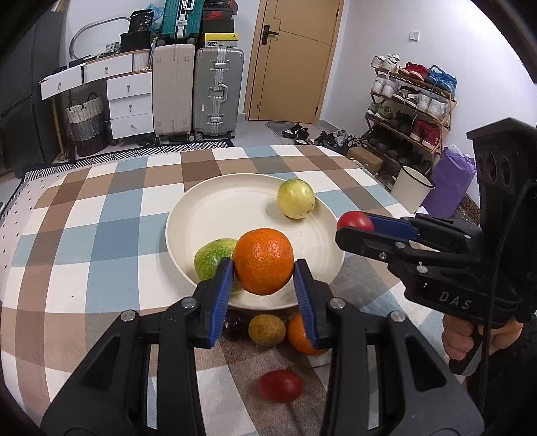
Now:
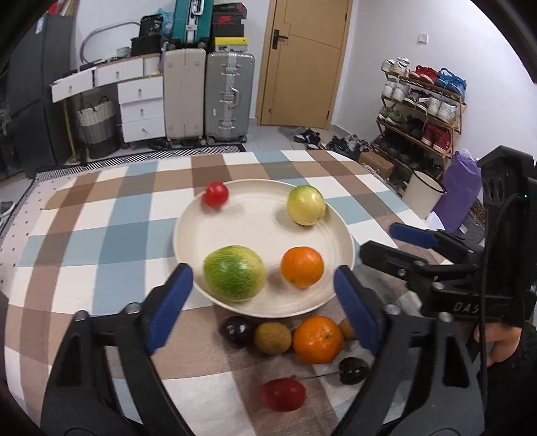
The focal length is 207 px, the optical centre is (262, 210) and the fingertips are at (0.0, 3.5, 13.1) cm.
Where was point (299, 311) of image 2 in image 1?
[293, 302]
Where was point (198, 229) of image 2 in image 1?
[189, 224]
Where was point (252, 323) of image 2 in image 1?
[246, 315]
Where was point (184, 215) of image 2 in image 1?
[175, 210]
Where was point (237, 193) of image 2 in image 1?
[227, 187]
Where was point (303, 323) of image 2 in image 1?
[296, 314]
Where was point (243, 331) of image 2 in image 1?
[237, 324]
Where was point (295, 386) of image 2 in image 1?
[291, 377]
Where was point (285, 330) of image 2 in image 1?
[279, 322]
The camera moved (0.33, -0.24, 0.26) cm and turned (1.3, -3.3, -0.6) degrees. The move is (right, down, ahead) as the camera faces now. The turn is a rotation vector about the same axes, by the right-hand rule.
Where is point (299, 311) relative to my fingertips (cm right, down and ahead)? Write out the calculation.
In image 1: (293, 302)
Lens distortion: too large to triangulate
Depth: about 17.2 cm
Right of the camera: about 3.4 cm
Down from the camera: about 9.3 cm
From the fingertips = (right, down, depth) - fingertips = (3.4, 9.3, 17.2) - (0.0, 3.5, 13.1) = (3.4, 5.8, 4.1) cm
Between the fingers? no
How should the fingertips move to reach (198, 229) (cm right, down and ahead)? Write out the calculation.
In image 1: (189, 224)
Lens distortion: small
With the camera's turn undone = (189, 224) rotated by (-1.3, 3.3, 0.6) degrees = (202, 228)
Disparity in x = 202 - 198 = 4 px, too small to triangulate
Depth: about 26.6 cm
Right of the camera: about -8.6 cm
Down from the camera: about 2.6 cm
From the fingertips = (right, down, depth) - fingertips = (-8.6, 2.6, 26.6) - (0.0, 3.5, 13.1) = (-8.6, -0.9, 13.5) cm
Between the fingers? no
